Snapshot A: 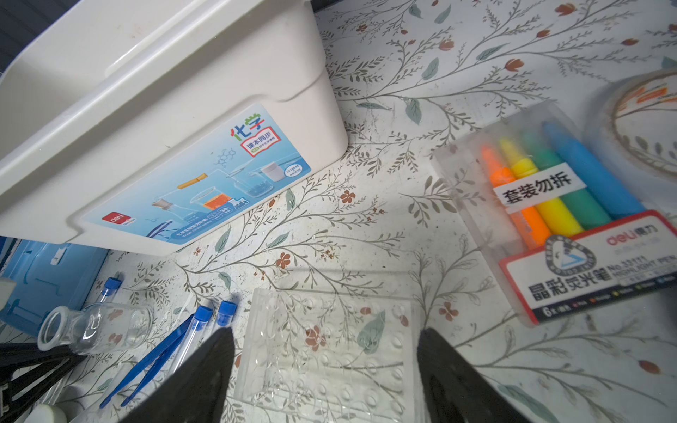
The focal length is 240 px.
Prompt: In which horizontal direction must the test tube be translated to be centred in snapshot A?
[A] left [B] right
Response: B

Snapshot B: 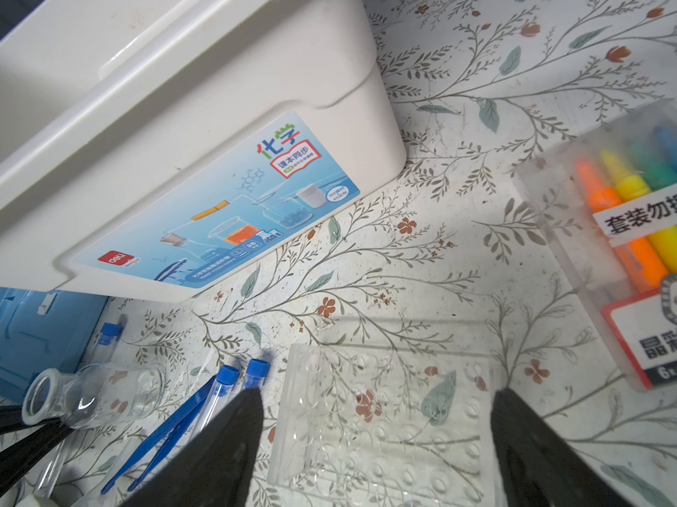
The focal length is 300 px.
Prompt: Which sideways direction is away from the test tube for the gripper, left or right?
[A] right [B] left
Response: A

